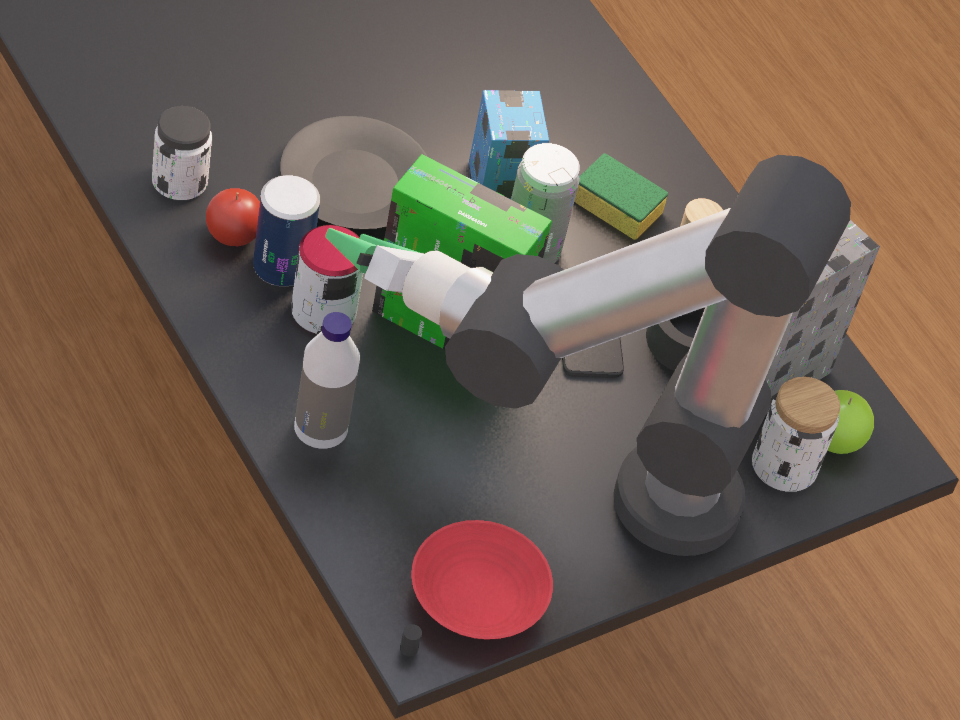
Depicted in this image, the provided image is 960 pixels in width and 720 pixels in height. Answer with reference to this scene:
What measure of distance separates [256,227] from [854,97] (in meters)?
1.537

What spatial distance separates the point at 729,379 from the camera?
2.654 metres

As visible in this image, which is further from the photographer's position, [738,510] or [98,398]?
[98,398]

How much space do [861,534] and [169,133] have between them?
1.236 m

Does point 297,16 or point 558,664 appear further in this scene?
point 558,664

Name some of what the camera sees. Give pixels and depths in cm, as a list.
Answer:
- plate (351, 167): 313.2 cm
- box (505, 137): 303.3 cm

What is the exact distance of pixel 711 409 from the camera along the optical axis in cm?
269.5

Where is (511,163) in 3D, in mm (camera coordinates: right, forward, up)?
(36, 3062, 227)

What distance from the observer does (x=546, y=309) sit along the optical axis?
2621 mm

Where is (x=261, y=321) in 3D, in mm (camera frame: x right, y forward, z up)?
(-245, 2971, 43)

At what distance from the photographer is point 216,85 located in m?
3.191

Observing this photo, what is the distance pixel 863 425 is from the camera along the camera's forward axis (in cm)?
292.6

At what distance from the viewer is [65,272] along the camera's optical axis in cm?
379.6

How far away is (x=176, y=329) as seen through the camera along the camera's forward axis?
9.669 feet

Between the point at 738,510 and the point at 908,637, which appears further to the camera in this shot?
the point at 908,637

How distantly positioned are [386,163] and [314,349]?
1.430 feet

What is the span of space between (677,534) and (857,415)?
0.858ft

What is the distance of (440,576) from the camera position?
2781mm
